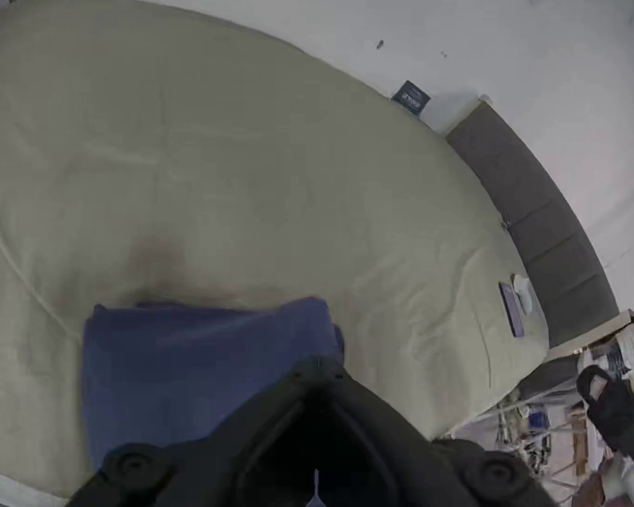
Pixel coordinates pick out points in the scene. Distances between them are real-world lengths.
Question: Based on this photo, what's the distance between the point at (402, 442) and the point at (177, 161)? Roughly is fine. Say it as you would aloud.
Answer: thirty-one centimetres

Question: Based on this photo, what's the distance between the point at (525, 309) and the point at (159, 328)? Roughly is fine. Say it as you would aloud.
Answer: ninety-two centimetres

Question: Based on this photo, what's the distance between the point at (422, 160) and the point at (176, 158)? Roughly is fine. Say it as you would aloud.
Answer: seventy centimetres

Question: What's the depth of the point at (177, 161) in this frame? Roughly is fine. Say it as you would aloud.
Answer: twenty-six centimetres

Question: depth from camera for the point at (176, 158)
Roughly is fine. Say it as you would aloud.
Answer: twenty-six centimetres

